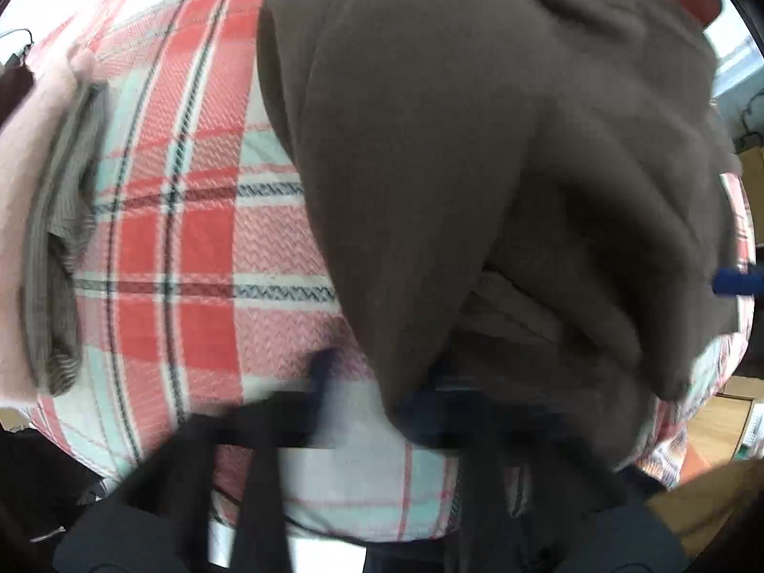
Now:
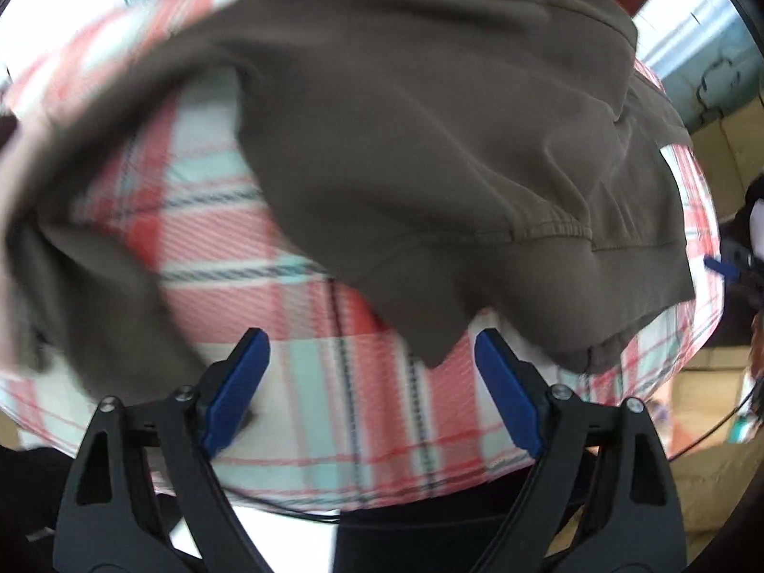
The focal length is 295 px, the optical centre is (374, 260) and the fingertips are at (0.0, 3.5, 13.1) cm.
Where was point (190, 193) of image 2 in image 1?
[279, 177]
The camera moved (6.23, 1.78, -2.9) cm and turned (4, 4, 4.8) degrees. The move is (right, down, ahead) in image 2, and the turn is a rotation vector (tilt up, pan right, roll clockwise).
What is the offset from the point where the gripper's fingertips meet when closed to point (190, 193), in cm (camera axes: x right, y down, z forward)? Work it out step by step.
Same point in image 1: (279, 177)
Lens distortion: too large to triangulate
Estimated depth ~ 15.8 cm
Right of the camera ~ -11.7 cm
Down from the camera ~ -4.3 cm
From the fingertips = (right, down, depth) - fingertips = (-11.7, -4.3, 15.8) - (0.0, 3.5, 13.1) = (-11.7, -7.8, 2.7) cm
Between the fingers? no
